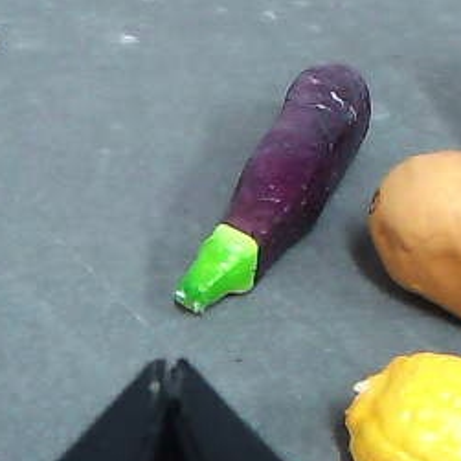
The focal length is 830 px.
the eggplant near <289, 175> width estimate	3.6 centimetres.
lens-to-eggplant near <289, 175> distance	32.0 centimetres.
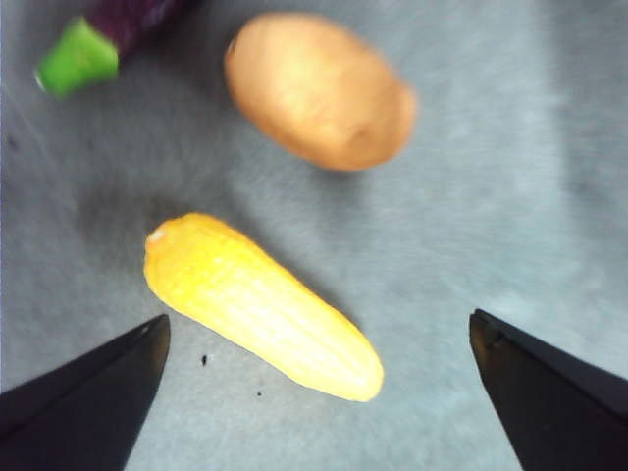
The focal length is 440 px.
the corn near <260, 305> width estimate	3.8 centimetres.
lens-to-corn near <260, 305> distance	18.6 centimetres.
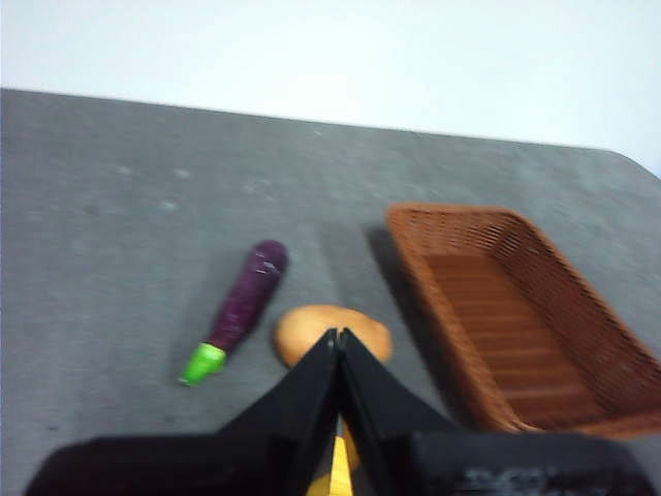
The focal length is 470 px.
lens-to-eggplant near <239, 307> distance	38.7 centimetres.
